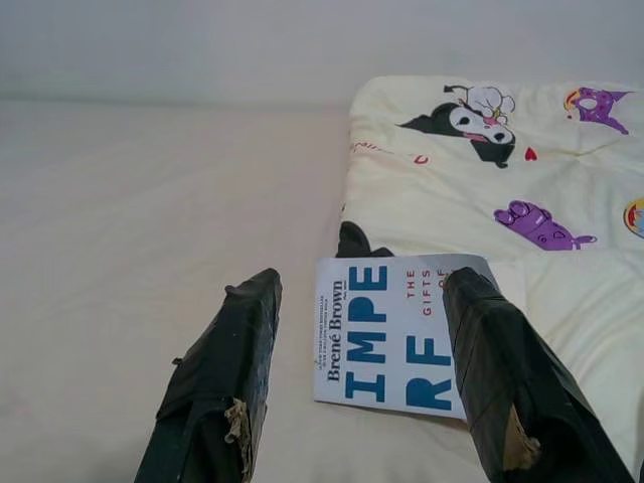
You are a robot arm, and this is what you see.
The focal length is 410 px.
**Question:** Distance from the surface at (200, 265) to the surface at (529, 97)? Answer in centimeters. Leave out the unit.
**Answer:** 65.3

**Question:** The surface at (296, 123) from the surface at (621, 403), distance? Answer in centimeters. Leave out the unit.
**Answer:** 72.2

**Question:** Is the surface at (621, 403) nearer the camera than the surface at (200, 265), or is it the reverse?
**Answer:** surface at (621, 403)

